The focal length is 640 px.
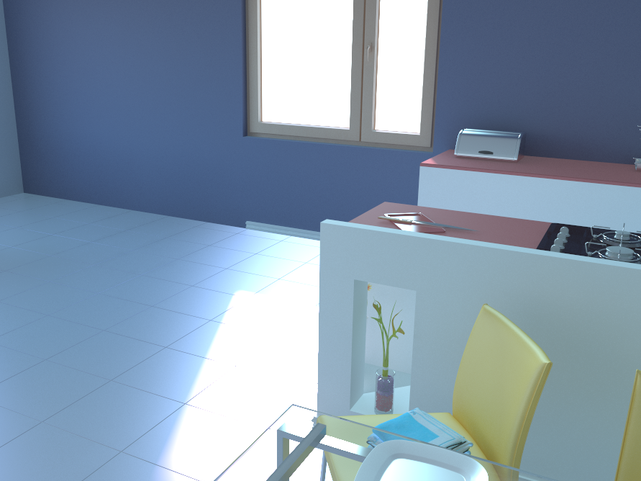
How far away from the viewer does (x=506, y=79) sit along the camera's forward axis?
384cm

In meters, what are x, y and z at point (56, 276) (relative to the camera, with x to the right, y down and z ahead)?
(-1.61, 0.22, 3.89)

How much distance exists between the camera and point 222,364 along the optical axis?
285cm

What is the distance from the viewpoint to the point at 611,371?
183 centimetres

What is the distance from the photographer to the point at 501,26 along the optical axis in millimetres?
3776

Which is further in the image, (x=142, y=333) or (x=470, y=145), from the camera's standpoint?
(x=470, y=145)

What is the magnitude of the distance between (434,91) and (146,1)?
238 centimetres

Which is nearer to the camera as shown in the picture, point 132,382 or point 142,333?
point 132,382

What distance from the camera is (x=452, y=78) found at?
3.98m

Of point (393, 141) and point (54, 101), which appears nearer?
point (393, 141)

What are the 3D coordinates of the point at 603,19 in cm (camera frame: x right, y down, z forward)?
(158, -123, 353)

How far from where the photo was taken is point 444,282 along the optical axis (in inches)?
78.2

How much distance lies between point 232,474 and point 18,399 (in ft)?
5.59

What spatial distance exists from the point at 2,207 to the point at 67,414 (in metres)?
3.64

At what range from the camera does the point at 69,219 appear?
5.15 m

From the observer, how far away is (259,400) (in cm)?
256

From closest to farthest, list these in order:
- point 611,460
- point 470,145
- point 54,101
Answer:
point 611,460 < point 470,145 < point 54,101

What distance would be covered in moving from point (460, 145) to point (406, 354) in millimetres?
1678

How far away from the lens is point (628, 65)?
11.6ft

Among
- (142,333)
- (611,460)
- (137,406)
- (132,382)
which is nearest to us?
(611,460)

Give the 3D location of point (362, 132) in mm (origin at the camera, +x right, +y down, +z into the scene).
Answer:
(288, -743, 4393)

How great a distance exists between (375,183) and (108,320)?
201cm

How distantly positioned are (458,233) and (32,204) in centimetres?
457
